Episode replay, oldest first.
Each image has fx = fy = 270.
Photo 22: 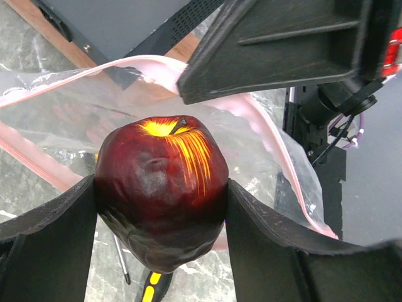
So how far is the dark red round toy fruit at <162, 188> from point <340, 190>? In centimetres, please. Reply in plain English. Straight-line distance, the dark red round toy fruit at <162, 188> to point <340, 190>: 47.2 centimeters.
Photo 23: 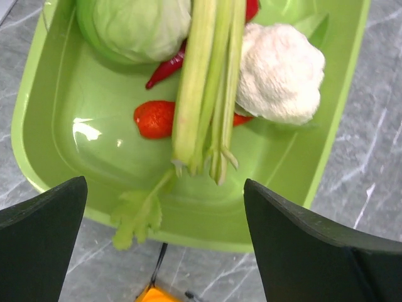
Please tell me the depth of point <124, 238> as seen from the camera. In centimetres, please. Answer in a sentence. The estimated depth of point <124, 238> from the camera is 20.5 centimeters.
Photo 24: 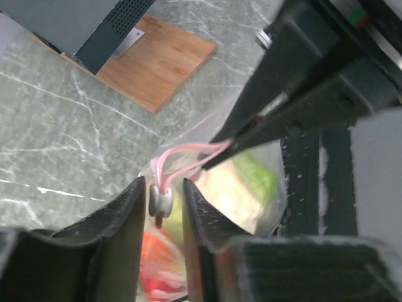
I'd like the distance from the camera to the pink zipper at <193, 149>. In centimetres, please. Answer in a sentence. The pink zipper at <193, 149> lies at roughly 17.8 centimeters from the camera.
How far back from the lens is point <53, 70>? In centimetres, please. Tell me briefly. The distance from the camera to point <53, 70> is 62.8 centimeters.
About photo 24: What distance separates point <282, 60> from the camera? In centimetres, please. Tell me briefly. The distance between the lens and point <282, 60> is 12.4 centimeters.
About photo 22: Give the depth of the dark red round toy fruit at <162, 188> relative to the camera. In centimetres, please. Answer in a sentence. The dark red round toy fruit at <162, 188> has a depth from the camera of 11.5 centimeters.
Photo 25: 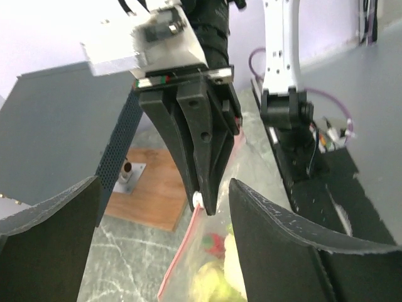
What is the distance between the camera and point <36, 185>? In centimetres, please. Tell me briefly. The z-distance from the camera to point <36, 185> is 41.1 centimeters.
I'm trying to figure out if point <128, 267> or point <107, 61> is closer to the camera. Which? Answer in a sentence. The nearer to the camera, of point <128, 267> and point <107, 61>, is point <107, 61>.
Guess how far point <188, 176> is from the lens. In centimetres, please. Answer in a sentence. In this image, the depth of point <188, 176> is roughly 24.0 centimeters.
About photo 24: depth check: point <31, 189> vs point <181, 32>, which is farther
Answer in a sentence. Seen from the camera, of point <31, 189> and point <181, 32> the further one is point <181, 32>.
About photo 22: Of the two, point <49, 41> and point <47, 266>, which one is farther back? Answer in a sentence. Between point <49, 41> and point <47, 266>, the greater distance from the camera belongs to point <49, 41>.
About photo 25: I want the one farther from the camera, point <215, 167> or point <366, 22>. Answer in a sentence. Depth comparison of point <215, 167> and point <366, 22>: the farther is point <366, 22>.
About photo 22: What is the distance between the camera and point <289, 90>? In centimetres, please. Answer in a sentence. As far as I can tell, point <289, 90> is 57.3 centimeters from the camera.
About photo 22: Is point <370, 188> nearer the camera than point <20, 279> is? No
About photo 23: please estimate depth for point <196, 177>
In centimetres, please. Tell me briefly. The distance between the lens and point <196, 177> is 31.6 centimeters.
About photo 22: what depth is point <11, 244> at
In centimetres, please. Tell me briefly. The camera sees point <11, 244> at a depth of 5.9 centimeters.
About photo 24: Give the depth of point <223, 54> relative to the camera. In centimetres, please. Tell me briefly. Point <223, 54> has a depth from the camera of 62.1 centimeters.
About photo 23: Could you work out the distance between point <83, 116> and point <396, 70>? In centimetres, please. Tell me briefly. Point <83, 116> and point <396, 70> sit about 44.5 centimeters from each other.
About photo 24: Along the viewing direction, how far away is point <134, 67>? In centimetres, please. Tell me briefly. Measured from the camera, point <134, 67> is 59.9 centimeters away.
